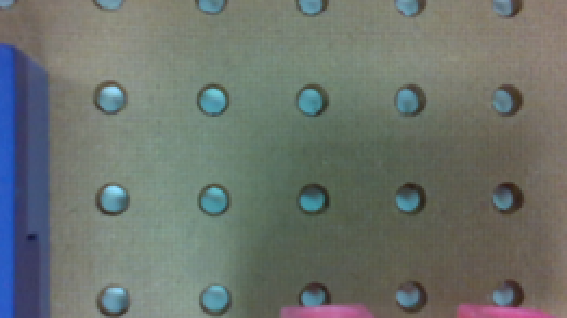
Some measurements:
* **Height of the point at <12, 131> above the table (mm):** 30
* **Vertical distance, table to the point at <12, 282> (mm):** 30
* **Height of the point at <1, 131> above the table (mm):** 30
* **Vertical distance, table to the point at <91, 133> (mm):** 0
